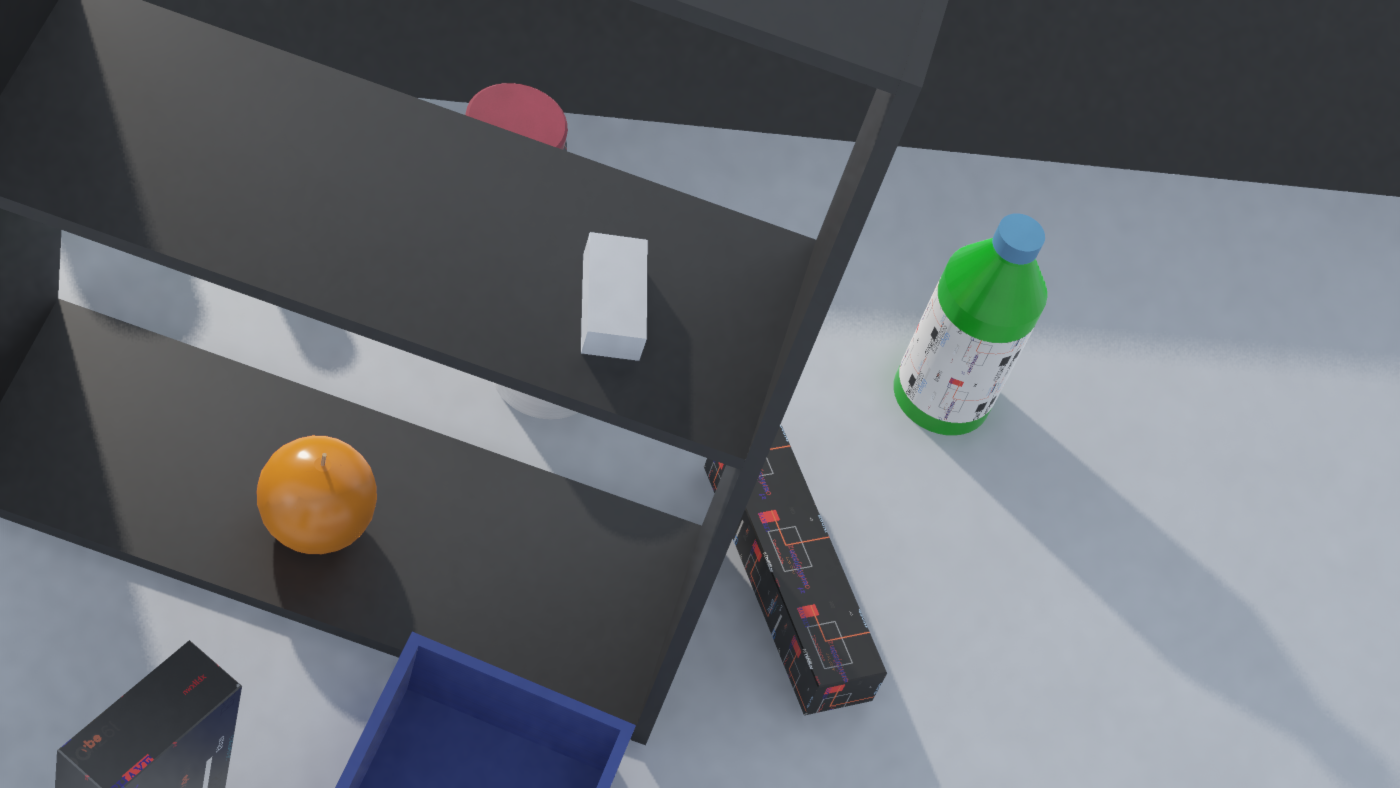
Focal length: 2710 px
Which one is more distant from the lens: the block at [614, 296] or the bottle at [973, 329]?
(A) the bottle
(B) the block
A
In this image, is the point at [538, 725] over 12 ft away from the camera?
(A) Yes
(B) No
B
Give me the depth of the box at [803, 588].
(A) 1.4 ft
(B) 2.8 ft
(C) 5.4 ft
(D) 0.7 ft
C
So how far away from us is the point at [561, 134] in this picture?
(A) 5.5 ft
(B) 11.3 ft
(C) 47.3 ft
(D) 23.1 ft
A
i need the depth for the point at [374, 573]
(A) 2.9 ft
(B) 1.6 ft
(C) 5.3 ft
(D) 0.8 ft
C
The point at [784, 427] or the point at [98, 209], farther from camera?
(A) the point at [98, 209]
(B) the point at [784, 427]
B
